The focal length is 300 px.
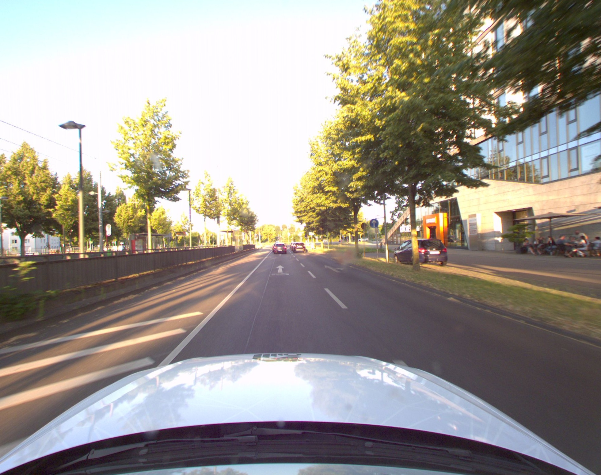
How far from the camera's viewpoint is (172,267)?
14.2 metres

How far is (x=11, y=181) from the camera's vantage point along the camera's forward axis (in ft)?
95.0

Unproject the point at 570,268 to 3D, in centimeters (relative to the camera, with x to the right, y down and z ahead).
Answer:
(1193, 137, 1451)

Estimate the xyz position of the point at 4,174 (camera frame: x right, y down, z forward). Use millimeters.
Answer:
(-31495, -6552, 28677)

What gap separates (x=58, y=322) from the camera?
5.51 meters

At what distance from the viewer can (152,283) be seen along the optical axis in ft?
33.9

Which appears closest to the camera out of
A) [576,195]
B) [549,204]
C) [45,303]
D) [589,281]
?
[45,303]

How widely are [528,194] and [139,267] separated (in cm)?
2727

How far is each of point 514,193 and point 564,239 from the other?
778 cm

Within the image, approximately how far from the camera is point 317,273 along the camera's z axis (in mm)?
14600

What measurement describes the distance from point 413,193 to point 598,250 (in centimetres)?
1364

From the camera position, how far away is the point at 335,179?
2135 cm

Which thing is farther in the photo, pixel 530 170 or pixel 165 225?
pixel 165 225

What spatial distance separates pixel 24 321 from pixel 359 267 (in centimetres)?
1471

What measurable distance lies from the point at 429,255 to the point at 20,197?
125ft

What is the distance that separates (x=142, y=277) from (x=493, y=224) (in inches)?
1144

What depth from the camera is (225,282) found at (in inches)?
453

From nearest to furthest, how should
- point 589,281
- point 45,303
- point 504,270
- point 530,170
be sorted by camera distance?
point 45,303
point 589,281
point 504,270
point 530,170

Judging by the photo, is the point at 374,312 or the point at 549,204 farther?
the point at 549,204

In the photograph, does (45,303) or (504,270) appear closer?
(45,303)

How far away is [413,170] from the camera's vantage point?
1199 centimetres

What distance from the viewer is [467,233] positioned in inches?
1256

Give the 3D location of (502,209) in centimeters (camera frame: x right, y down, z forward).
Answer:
(1692, -236, 2707)
